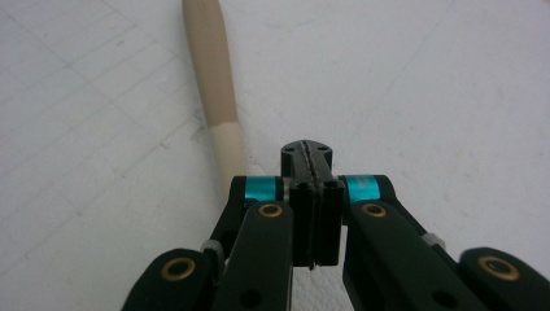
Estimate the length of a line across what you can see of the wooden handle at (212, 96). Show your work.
True size ≈ 1.8 cm
Edge pixels: (202, 99), (233, 93)
Apparent size = √((233 − 202)² + (99 − 93)²) = 32 px
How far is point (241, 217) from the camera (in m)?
0.075
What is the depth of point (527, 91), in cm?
19.2
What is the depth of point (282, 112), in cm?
16.3
